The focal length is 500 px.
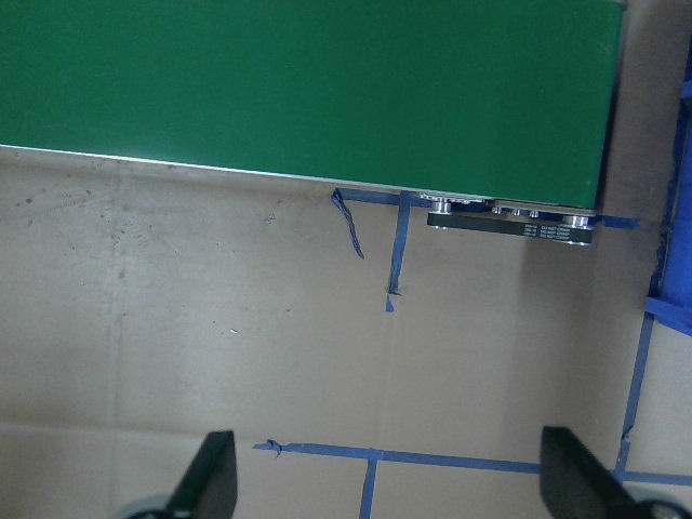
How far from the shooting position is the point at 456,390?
0.468m

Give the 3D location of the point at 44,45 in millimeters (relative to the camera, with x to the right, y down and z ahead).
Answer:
(-218, -153, 358)

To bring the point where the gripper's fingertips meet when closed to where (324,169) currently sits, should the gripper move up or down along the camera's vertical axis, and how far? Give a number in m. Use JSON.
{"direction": "up", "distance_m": 0.124}

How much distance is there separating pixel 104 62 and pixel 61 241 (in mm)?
171

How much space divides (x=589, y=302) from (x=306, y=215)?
0.270m

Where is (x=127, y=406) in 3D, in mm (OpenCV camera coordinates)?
(-204, 135, 464)

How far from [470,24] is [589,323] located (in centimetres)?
28.4

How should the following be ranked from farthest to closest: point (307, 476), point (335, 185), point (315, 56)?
point (307, 476), point (335, 185), point (315, 56)

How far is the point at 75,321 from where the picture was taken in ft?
1.489

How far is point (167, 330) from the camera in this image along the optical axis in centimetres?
45.6

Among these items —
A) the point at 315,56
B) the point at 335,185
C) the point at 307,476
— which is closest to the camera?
the point at 315,56

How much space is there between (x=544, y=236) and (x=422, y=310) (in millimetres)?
128

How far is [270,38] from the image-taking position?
0.362m

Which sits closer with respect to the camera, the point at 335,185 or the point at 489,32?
the point at 489,32

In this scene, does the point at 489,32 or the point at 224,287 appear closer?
the point at 489,32

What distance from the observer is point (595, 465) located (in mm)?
121

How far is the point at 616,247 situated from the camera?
45.5cm

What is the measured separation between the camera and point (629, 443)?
478 millimetres

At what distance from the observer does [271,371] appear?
46.3 centimetres

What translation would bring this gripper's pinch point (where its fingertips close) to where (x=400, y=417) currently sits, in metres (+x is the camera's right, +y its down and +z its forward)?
(0.037, 0.090, 0.310)

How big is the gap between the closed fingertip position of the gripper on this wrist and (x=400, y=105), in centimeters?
27.1

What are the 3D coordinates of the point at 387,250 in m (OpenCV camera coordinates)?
(0.035, -0.008, 0.451)

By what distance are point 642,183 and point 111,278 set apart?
0.482 m

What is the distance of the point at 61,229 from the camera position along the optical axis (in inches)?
17.47

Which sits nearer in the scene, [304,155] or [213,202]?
[304,155]

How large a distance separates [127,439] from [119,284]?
0.146 m

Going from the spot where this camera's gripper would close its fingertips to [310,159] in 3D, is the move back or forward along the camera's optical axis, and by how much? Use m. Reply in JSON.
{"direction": "forward", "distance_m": 0.211}
